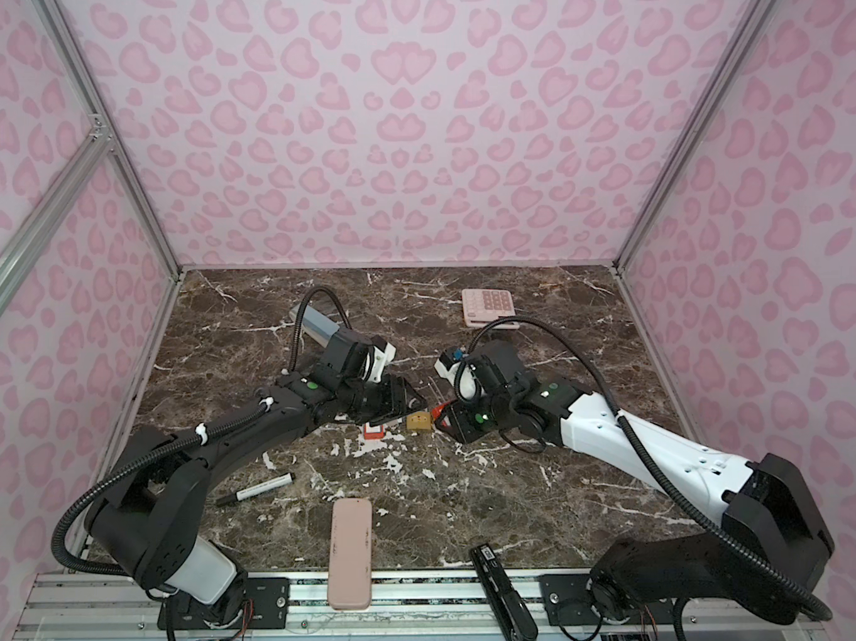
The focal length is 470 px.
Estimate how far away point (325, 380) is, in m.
0.683
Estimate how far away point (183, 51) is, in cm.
86.3
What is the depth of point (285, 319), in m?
1.122
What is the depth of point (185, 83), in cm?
90.8
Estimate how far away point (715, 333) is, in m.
0.959
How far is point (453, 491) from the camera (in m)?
0.864
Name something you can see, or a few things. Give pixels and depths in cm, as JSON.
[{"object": "pink pencil case", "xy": [351, 516], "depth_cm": 81.8}, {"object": "black stapler", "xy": [512, 612], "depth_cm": 69.6}]
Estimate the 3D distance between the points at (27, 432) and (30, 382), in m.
0.082
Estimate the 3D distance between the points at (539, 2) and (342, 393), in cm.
74.5
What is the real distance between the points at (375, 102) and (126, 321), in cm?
72.7
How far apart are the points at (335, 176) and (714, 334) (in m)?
0.865
